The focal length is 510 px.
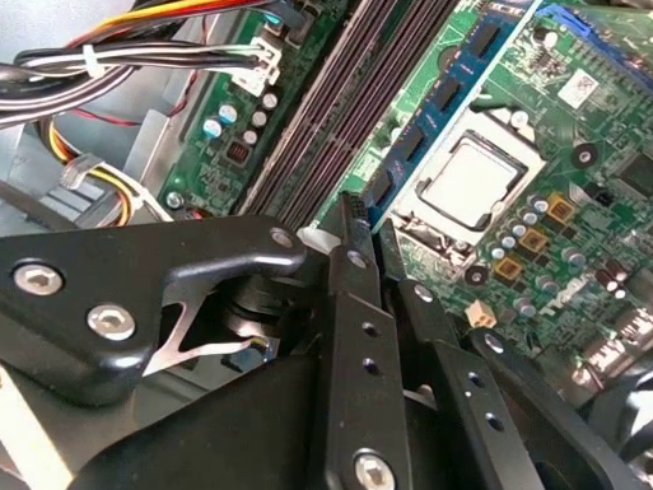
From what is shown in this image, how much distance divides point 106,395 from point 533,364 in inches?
10.39

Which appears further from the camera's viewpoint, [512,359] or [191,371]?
[191,371]

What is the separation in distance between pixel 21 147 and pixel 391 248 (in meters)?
0.17

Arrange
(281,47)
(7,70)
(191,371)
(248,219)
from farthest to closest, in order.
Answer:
(191,371) > (281,47) > (7,70) > (248,219)

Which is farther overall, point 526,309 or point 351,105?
point 526,309

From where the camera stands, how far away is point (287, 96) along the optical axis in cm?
21.3

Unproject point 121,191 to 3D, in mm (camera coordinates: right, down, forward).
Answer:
(-90, -23, 220)

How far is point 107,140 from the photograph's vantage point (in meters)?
0.24

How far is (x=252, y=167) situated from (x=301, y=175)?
0.02 meters

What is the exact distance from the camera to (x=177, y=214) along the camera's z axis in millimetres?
243

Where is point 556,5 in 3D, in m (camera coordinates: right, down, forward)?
(0.086, -0.090, 0.192)

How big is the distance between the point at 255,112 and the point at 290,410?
16.1cm

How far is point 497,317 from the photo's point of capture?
0.27 metres

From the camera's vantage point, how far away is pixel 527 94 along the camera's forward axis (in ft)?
0.71

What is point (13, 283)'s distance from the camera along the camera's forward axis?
2.77 inches

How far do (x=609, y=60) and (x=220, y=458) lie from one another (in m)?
0.22

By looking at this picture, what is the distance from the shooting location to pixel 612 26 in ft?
0.55

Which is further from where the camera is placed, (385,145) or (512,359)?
(385,145)

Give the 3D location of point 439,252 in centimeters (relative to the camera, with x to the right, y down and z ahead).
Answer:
(5.5, 0.4, 24.8)

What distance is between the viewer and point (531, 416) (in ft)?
0.34

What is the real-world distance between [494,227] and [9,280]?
213 millimetres

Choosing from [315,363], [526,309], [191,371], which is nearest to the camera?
[315,363]

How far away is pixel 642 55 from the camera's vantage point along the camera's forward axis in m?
0.17
